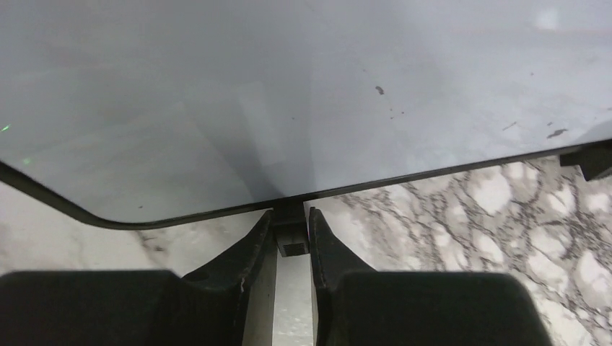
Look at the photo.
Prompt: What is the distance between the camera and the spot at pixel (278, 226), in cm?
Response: 13.0

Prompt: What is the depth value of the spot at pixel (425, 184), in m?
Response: 0.162

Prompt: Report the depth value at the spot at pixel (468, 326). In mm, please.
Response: 31

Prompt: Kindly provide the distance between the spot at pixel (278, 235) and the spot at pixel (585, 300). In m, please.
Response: 0.194

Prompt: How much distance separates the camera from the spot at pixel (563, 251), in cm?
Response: 18.0

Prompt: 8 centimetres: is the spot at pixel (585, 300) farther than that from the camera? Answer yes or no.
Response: Yes.

